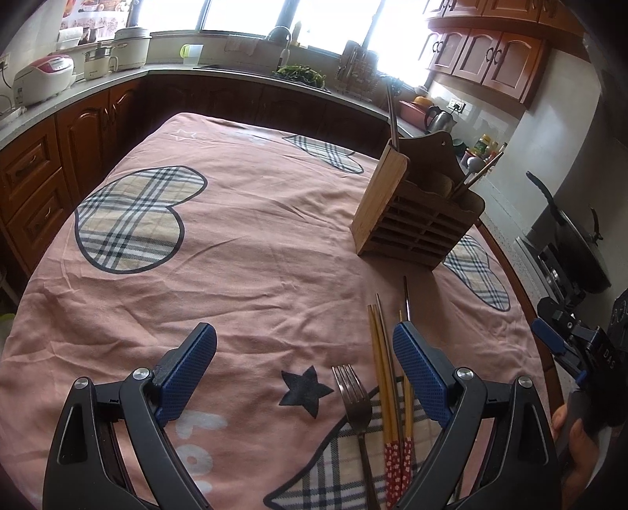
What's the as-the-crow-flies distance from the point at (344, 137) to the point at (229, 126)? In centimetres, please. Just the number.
95.4
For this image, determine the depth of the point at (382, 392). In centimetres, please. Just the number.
18.5
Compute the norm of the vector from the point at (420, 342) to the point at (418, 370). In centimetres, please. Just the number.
1.3
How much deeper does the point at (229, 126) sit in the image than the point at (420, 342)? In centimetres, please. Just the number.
40.1
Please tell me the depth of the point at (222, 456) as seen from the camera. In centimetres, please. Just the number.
11.9
